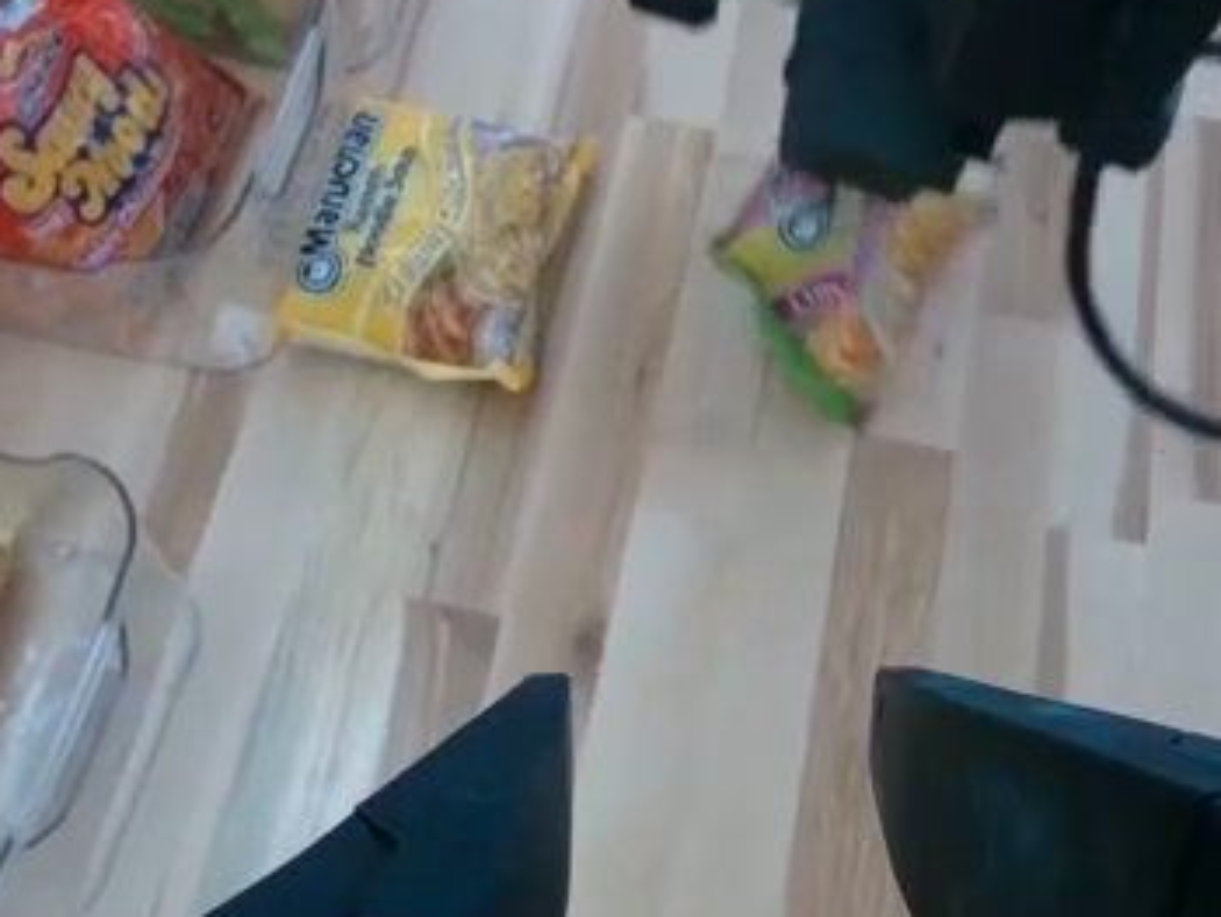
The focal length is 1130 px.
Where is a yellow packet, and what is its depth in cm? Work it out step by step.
Position in the image: (448, 193)
Edges: (315, 209), (544, 271)
Apparent span = sqrt((544 - 315)^2 + (271 - 209)^2) = 237 px
Real span ≈ 10.2 cm
Distance from the camera = focal length * real span / apparent span = 1130 * 10.2 / 237 = 48.6 cm
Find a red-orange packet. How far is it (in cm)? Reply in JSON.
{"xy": [85, 134], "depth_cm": 44.0}
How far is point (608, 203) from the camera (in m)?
0.540
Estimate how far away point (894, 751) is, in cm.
10.0
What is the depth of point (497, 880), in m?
0.068
